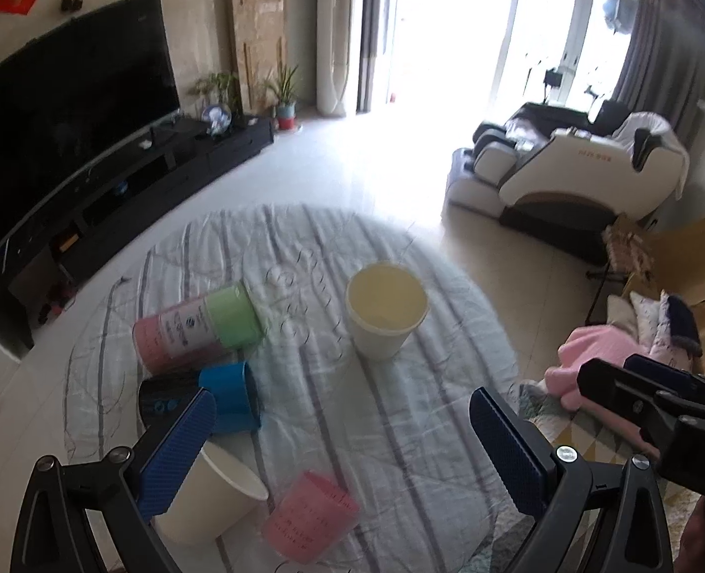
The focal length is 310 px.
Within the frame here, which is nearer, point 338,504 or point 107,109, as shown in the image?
point 338,504

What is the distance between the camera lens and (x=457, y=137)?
2.305 metres

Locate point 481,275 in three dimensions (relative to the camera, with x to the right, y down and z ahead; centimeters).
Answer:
(60.5, -5.3, 136.4)

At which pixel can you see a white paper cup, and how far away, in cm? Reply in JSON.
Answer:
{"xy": [385, 315], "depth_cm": 27.8}

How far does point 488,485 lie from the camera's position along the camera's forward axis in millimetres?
239

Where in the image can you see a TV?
(57,140)

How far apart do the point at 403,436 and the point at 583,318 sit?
150.4 centimetres

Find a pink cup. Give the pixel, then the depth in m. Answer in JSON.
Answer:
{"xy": [309, 518], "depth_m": 0.178}

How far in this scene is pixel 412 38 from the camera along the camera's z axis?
2.352 m

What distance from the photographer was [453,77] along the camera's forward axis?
2428 mm

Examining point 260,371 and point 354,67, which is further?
point 354,67

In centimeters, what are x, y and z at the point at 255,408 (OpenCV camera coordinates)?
(-9.2, 11.6, 26.9)

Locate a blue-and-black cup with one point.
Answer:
(217, 396)

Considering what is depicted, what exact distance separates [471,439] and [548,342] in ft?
3.854

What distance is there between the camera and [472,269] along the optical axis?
4.540 ft

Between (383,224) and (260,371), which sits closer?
(260,371)

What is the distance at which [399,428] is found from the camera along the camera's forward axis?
0.900 feet

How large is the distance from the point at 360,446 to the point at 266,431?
9.0 cm

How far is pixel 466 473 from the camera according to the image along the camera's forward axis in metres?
0.246

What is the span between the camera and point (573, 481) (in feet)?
0.166

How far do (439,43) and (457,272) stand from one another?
10.234 ft

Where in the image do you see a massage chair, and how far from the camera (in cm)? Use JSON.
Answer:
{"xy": [572, 166], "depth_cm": 110.9}

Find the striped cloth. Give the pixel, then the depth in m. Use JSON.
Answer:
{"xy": [397, 445], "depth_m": 0.264}
